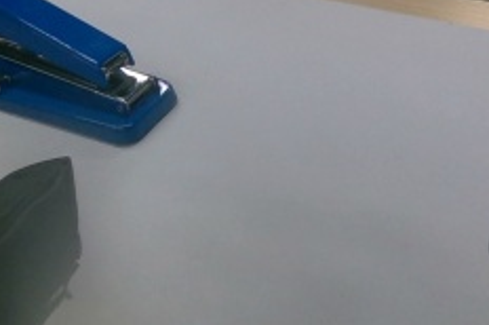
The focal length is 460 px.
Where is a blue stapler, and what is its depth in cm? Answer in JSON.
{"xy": [45, 66], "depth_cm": 24.3}
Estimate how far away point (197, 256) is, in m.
0.179
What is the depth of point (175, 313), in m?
0.161
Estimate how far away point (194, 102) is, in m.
0.256
